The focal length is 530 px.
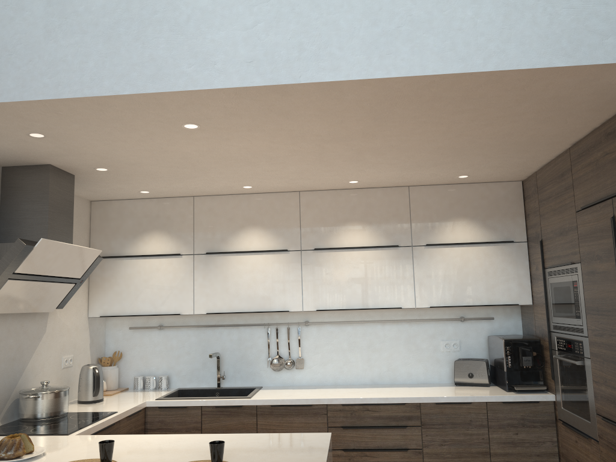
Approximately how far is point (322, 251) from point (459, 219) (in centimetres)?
109

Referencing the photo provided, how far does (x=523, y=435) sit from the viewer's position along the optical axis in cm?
361

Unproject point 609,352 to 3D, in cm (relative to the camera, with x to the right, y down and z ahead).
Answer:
(159, 64, 281)

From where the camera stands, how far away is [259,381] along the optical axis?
4.39 metres

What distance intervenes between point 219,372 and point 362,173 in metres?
1.99

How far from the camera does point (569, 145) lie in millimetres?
3193

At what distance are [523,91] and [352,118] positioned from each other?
0.77 metres

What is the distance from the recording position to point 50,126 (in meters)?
2.59

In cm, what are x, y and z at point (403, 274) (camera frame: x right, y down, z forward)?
(73, 33, 409)

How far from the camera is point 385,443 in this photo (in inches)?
145

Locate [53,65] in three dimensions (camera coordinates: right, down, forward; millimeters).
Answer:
(-1087, -707, 2276)

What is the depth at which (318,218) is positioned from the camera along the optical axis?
420cm

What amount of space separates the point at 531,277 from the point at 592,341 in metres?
1.03

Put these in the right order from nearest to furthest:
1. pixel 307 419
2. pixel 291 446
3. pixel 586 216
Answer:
pixel 291 446
pixel 586 216
pixel 307 419

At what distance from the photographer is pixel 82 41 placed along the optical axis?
2279 millimetres

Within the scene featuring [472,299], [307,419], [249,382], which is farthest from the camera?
[249,382]

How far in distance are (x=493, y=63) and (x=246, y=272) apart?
2607 millimetres

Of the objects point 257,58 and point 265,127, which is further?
point 265,127

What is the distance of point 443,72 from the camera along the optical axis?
2.12 meters

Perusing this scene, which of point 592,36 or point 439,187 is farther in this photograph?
point 439,187

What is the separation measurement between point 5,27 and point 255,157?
1.43 meters

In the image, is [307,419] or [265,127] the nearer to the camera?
[265,127]

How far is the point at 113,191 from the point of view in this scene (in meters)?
4.06
